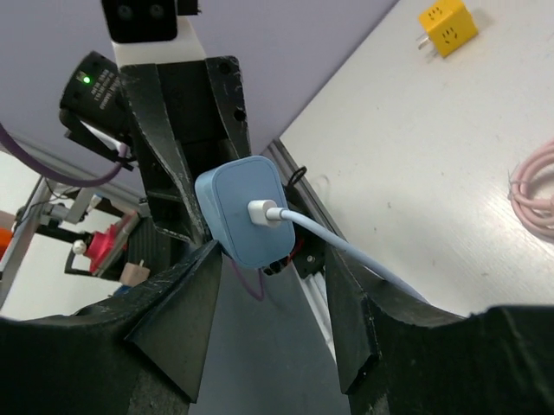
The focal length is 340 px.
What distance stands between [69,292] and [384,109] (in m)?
1.94

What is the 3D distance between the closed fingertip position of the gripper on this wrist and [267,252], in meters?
0.003

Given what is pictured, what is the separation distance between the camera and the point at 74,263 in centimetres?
157.8

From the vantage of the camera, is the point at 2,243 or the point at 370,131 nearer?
the point at 370,131

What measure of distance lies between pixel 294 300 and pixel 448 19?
48.9 cm

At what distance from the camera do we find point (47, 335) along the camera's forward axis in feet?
0.14

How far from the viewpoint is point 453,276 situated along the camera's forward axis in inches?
15.26

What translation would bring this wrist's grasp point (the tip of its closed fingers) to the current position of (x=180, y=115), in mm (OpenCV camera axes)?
(-61, -76, 68)

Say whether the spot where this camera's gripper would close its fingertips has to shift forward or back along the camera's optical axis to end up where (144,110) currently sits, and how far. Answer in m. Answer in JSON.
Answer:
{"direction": "forward", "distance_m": 0.044}

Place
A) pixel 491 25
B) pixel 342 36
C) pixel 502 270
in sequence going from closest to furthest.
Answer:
pixel 502 270 → pixel 491 25 → pixel 342 36

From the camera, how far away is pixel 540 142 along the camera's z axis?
38.2 centimetres

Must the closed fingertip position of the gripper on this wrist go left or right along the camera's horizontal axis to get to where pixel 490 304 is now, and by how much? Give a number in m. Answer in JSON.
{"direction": "right", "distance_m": 0.219}

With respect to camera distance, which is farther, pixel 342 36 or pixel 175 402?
pixel 342 36

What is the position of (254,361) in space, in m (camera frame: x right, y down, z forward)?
(-0.047, 0.255, 0.552)

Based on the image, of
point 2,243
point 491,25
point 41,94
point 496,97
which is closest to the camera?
point 496,97

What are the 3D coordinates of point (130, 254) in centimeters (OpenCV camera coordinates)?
(-51.5, 16.4, 113.4)

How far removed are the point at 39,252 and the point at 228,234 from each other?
2656mm

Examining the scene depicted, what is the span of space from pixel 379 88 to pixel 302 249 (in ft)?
1.09

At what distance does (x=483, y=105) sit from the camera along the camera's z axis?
45.8 centimetres

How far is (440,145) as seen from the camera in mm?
480

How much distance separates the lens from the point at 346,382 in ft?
0.31

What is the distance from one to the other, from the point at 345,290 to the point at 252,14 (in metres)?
0.69

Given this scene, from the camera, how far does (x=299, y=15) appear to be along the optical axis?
0.69 m

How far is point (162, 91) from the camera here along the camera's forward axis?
0.689ft

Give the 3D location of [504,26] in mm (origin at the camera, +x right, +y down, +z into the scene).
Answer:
(321, -261, 489)

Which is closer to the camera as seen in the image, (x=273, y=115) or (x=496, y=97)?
(x=496, y=97)

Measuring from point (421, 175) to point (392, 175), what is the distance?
0.05 meters
